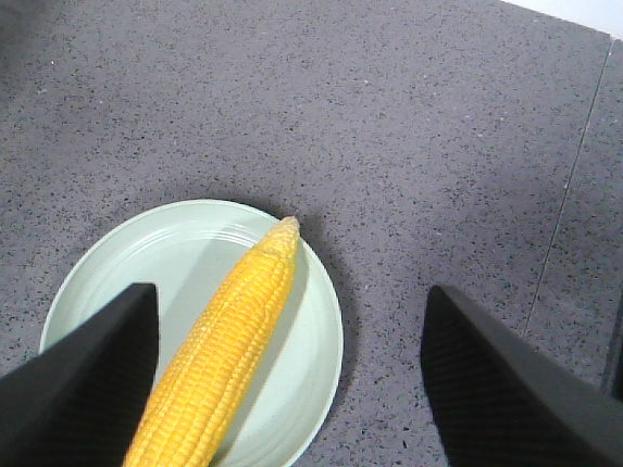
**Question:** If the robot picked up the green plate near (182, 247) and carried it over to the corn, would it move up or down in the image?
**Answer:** down

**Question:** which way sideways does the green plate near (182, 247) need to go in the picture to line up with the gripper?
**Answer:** right

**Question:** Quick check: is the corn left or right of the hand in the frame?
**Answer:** left

